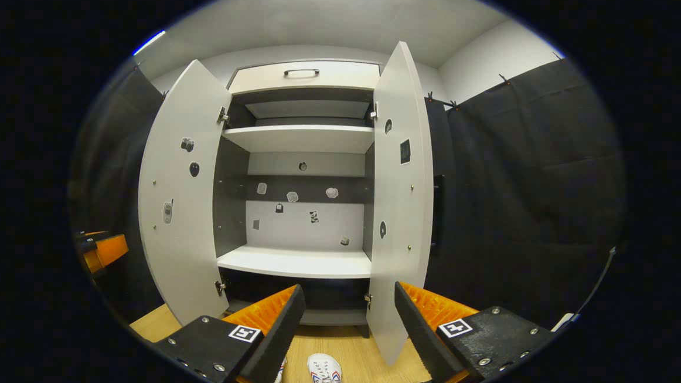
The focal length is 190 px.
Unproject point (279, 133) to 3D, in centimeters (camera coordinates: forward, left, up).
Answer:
(53.3, 18.9, 20.4)

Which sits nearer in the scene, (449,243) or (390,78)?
(390,78)

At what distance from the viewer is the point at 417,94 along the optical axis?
24.2 centimetres

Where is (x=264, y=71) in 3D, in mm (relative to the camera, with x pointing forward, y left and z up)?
(506, 278, 498)

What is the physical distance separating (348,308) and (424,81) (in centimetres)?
264.9

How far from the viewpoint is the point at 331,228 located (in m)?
0.75

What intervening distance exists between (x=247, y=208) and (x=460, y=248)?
3.712ft

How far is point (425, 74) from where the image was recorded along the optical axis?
6.124 ft

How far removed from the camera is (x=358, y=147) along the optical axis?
0.69 meters

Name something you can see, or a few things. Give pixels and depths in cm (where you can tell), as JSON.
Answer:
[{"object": "wooden floor", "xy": [367, 369]}, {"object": "white shoe cabinet", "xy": [299, 263], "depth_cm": 51.5}]

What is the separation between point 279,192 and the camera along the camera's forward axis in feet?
2.42

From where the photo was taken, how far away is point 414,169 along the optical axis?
0.26 meters

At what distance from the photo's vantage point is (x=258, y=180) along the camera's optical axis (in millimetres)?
735

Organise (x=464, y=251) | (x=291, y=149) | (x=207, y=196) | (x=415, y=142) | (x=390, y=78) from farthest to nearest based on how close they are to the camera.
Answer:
(x=464, y=251), (x=291, y=149), (x=207, y=196), (x=390, y=78), (x=415, y=142)

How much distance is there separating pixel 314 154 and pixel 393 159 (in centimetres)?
47.3

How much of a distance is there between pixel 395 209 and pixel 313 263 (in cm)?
34.1

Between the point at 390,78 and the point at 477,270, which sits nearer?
the point at 390,78

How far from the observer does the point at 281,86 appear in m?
0.50
